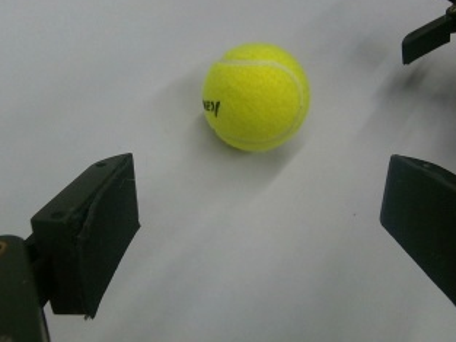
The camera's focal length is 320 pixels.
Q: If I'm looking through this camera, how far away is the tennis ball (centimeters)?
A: 16.7 cm.
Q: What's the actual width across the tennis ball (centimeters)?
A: 6.1 cm.
